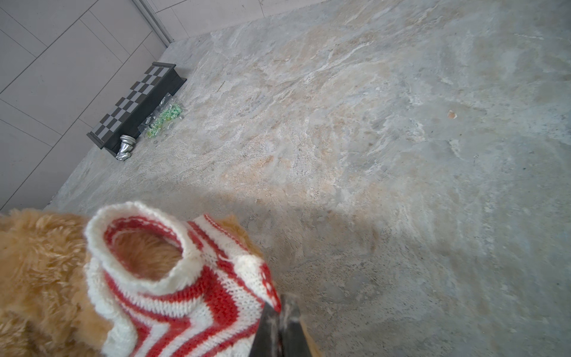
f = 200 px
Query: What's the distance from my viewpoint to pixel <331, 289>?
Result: approx. 7.6 inches
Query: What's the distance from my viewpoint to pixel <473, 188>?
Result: approx. 7.3 inches
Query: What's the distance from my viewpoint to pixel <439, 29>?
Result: approx. 11.1 inches
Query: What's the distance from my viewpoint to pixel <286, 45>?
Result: approx. 16.1 inches
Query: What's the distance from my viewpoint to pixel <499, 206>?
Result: approx. 6.8 inches
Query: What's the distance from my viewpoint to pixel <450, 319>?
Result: approx. 6.1 inches
